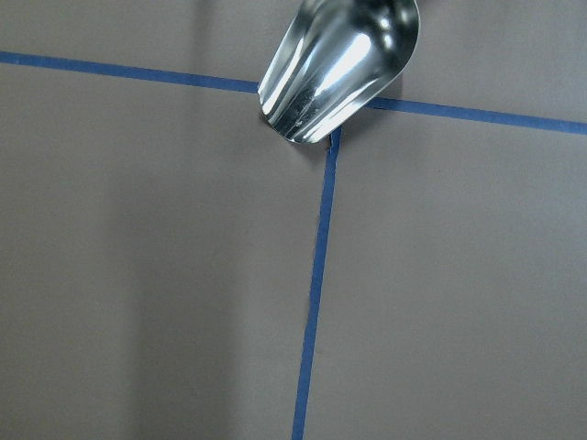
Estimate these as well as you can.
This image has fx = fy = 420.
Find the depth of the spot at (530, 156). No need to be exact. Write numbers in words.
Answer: thirty-seven centimetres
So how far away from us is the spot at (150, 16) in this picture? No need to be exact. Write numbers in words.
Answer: thirty-seven centimetres
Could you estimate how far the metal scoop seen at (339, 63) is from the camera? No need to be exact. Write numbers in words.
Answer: thirty-five centimetres
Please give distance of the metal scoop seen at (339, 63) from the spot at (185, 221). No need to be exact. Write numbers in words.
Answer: nineteen centimetres
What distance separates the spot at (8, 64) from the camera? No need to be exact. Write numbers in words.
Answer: thirty-seven centimetres
